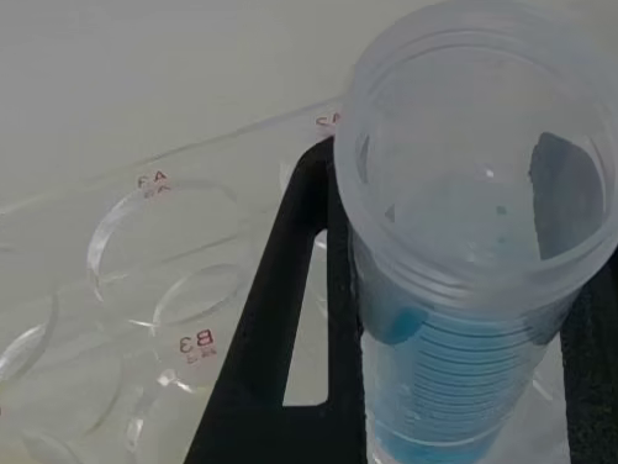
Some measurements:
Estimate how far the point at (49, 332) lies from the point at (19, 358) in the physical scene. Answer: around 10 millimeters
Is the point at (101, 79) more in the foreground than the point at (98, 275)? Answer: no
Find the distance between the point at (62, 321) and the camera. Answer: around 234 millimeters
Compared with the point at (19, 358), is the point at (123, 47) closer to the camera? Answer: no
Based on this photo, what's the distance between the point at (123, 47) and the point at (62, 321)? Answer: around 106 millimeters
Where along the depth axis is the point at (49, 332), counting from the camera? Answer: around 232 millimeters
